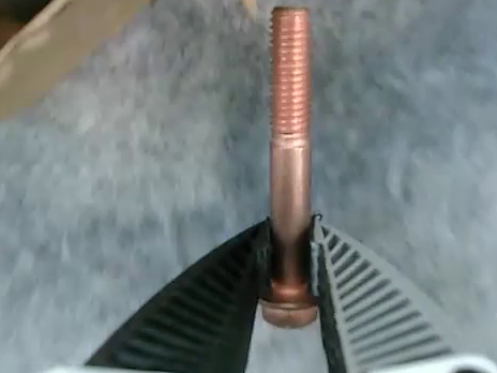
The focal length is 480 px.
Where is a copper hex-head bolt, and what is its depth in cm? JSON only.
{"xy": [291, 308], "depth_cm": 12.1}
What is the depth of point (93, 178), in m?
0.154
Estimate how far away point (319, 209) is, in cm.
15.2
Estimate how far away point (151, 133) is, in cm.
14.8
